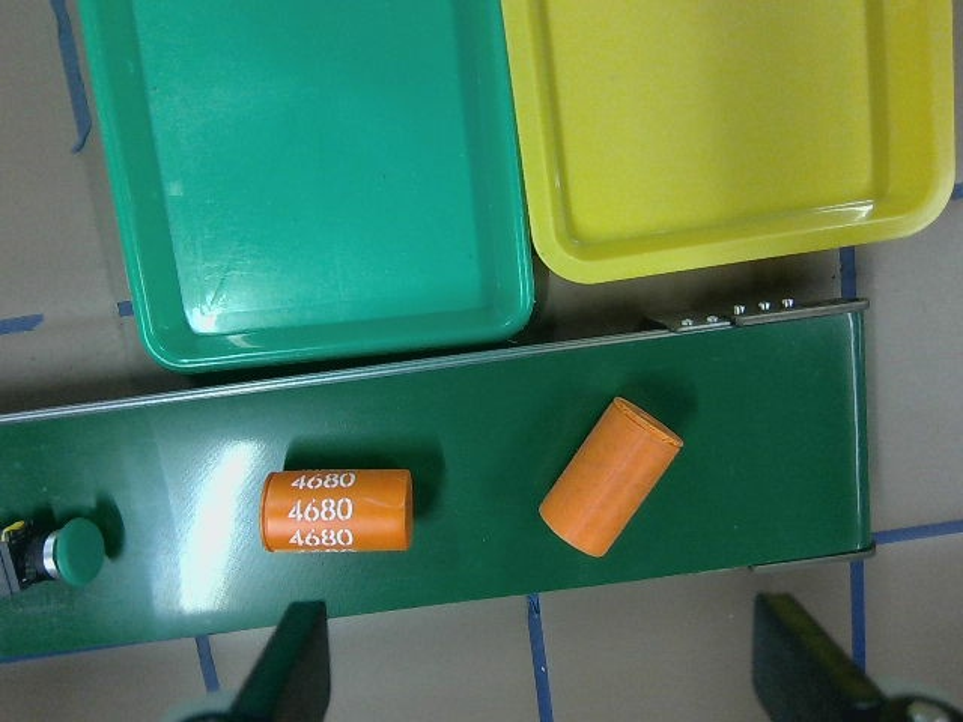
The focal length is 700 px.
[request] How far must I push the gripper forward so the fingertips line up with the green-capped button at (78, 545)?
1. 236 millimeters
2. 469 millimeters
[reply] 1. 236 millimeters
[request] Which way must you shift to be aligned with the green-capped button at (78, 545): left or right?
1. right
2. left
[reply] 2. left
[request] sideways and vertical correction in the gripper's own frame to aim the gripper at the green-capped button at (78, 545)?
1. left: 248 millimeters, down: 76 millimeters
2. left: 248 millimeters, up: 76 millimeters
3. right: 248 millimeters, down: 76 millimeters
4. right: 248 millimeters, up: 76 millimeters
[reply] 1. left: 248 millimeters, down: 76 millimeters
